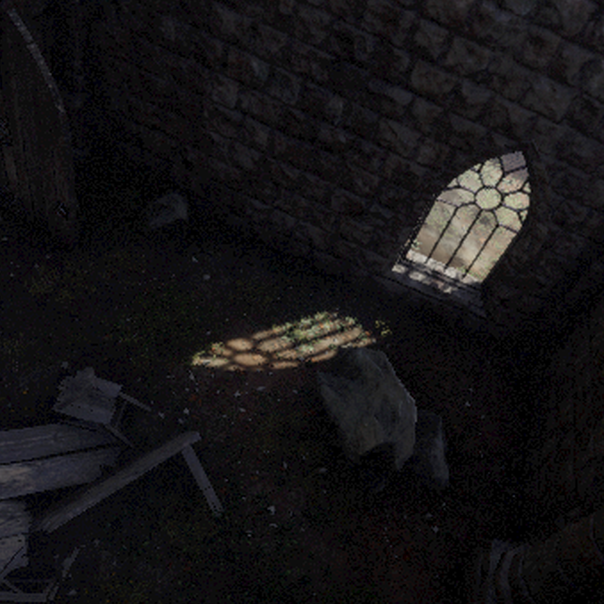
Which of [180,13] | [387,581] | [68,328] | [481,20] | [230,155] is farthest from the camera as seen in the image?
[230,155]

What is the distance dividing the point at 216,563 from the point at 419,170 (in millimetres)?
5840

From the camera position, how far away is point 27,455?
22.9 feet

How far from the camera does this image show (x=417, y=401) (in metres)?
9.24

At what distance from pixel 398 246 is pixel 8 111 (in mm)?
5716

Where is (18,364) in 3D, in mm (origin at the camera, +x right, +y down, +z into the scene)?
(-3557, 796, 8003)

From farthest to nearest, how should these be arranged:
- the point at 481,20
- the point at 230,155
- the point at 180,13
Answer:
the point at 230,155 → the point at 180,13 → the point at 481,20

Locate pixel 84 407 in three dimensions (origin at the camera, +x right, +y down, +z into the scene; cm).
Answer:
(-251, 125, 728)

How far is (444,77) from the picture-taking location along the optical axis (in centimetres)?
720

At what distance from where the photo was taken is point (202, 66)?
27.3ft

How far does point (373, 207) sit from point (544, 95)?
3.07m

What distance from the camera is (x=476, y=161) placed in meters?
7.91

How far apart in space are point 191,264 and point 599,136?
21.3 ft

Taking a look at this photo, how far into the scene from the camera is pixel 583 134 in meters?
7.10

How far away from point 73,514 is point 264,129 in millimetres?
5617

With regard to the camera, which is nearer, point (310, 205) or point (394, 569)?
point (394, 569)

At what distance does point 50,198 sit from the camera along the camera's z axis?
8.55 meters

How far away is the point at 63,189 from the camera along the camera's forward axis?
8249 millimetres

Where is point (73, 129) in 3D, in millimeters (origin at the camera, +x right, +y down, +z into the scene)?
(-3475, -2720, 9563)

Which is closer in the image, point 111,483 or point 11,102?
point 111,483

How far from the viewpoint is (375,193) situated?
8.79 m

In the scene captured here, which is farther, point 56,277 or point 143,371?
point 56,277

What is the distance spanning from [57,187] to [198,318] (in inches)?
102
